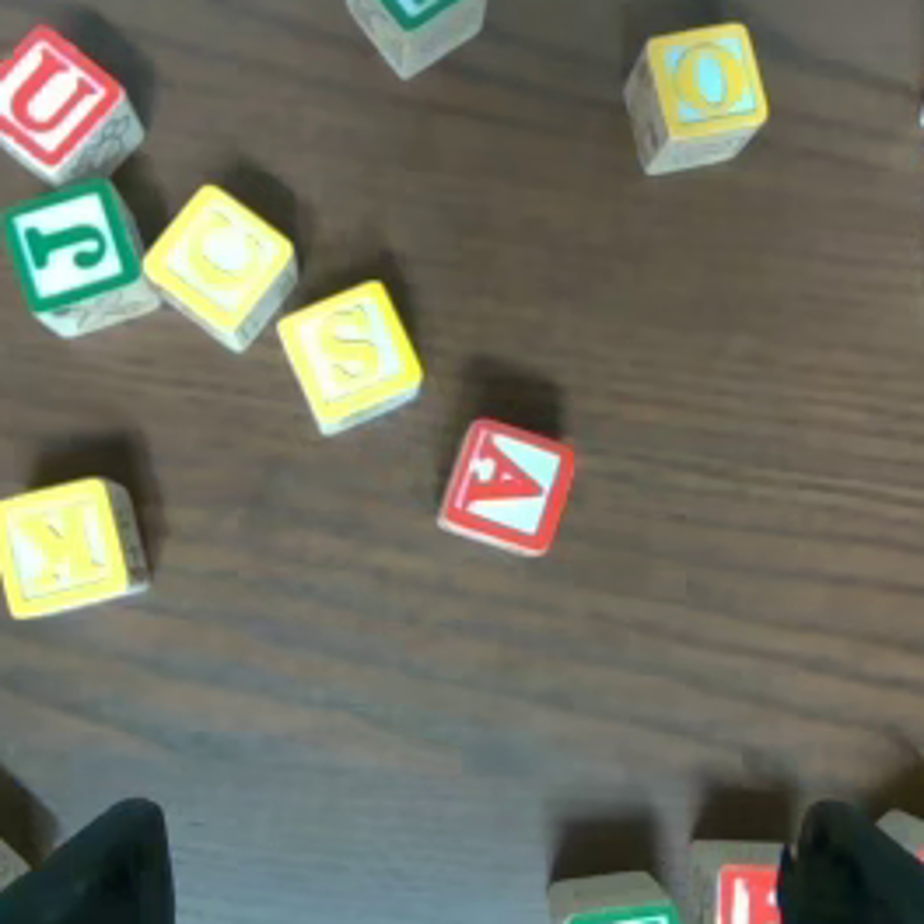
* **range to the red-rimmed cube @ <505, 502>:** 0.298 metres
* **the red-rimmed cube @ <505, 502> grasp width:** 0.031 metres
